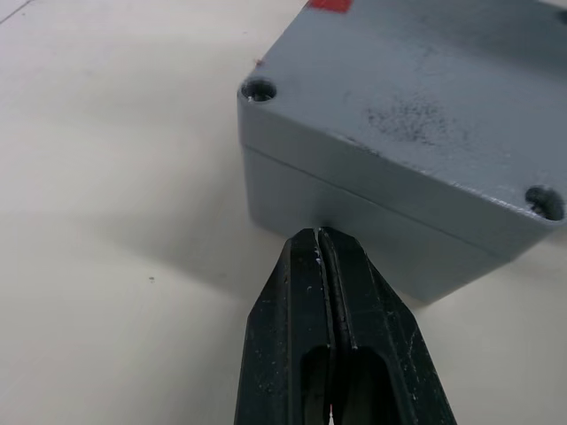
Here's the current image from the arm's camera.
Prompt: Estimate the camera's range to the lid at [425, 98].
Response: Approximately 3 in.

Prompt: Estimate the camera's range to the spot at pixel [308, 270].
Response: Approximately 3 in.

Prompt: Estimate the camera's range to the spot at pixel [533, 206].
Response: Approximately 3 in.

